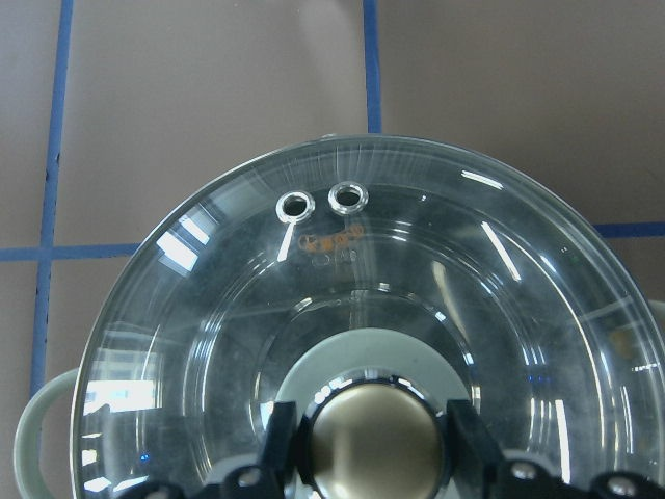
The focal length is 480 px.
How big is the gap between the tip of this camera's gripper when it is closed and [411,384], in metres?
0.020

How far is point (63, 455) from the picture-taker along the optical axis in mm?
323

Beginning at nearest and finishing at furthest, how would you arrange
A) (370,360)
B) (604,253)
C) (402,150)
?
(370,360), (604,253), (402,150)

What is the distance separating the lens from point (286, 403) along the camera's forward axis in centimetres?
15.1

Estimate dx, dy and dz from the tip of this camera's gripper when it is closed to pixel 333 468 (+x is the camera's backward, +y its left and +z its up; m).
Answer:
(0.016, 0.013, -0.006)

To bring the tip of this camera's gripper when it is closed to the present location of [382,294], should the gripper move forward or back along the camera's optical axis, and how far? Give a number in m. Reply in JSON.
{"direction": "forward", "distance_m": 0.058}

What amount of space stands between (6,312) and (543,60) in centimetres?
43.5

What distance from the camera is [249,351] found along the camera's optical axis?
0.701 feet

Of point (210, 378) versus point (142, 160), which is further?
point (142, 160)

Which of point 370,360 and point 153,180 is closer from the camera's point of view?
point 370,360

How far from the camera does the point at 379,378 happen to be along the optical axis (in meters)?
0.151

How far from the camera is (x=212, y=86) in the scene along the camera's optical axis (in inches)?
14.43

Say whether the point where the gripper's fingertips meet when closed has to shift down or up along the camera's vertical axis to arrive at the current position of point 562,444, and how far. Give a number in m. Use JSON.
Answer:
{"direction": "down", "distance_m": 0.021}

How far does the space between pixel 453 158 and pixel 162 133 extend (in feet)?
0.790

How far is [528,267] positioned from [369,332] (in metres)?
0.078

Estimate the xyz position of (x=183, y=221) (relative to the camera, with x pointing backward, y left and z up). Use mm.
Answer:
(-215, 69, 11)

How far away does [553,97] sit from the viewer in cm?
35.4

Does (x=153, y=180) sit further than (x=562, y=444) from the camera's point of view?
Yes

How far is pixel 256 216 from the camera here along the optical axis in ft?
0.716

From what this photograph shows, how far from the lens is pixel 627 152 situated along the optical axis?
0.344m

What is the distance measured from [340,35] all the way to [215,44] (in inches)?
3.82

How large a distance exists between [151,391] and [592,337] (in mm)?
185

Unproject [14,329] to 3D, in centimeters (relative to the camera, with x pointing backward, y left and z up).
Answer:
(-34.2, 23.2, -5.9)

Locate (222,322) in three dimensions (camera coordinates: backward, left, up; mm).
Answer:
(-215, 52, -34)

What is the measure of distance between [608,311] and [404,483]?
112 mm

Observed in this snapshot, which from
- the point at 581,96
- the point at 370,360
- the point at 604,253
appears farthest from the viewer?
the point at 581,96

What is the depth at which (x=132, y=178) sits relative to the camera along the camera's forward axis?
357 mm
